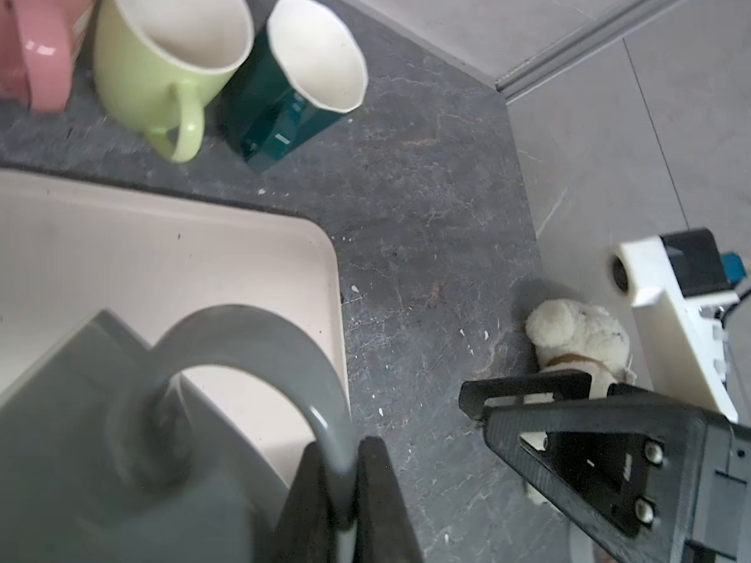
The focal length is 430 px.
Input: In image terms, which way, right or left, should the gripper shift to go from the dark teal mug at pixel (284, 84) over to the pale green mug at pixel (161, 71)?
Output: left
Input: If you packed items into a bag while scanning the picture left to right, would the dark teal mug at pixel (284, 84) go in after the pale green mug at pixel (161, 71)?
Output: yes
